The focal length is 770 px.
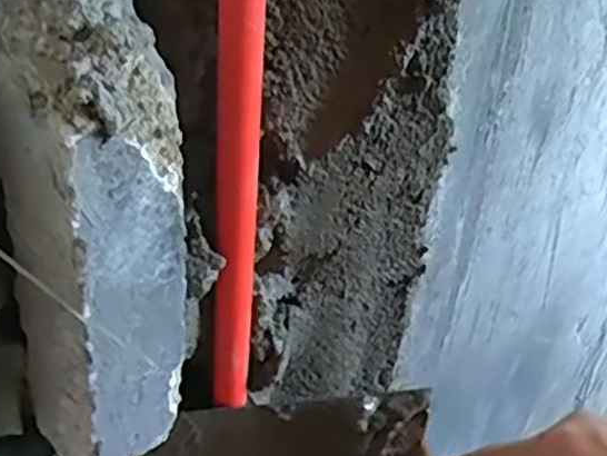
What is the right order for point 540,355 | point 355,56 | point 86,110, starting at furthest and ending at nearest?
point 540,355, point 355,56, point 86,110

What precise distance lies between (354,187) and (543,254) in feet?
0.637

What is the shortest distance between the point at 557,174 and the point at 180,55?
0.231 metres

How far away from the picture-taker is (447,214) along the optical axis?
0.378m

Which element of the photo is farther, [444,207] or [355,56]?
[444,207]

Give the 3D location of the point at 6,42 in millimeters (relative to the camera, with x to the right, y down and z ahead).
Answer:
(-92, -58, 242)

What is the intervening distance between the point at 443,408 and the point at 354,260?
0.553 feet

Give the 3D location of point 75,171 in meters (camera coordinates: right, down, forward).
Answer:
(-0.068, -0.017, 0.233)

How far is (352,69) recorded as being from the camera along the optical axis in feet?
1.025

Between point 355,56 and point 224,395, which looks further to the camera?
point 224,395

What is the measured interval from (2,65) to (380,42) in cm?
14.2

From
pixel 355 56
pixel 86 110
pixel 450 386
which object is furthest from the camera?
pixel 450 386

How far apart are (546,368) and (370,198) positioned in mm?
306

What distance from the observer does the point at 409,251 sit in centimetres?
37.3

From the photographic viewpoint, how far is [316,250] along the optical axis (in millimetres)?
352

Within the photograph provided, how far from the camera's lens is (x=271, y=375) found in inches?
14.28

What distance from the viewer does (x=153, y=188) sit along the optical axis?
25.5 centimetres

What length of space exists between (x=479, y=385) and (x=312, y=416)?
18.0 centimetres

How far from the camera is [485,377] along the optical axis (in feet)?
1.667

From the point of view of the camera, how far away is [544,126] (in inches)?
15.80

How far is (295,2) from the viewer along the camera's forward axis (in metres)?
0.297

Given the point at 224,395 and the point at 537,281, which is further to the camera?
the point at 537,281

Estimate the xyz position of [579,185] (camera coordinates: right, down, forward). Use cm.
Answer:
(17.0, -2.6, 46.5)
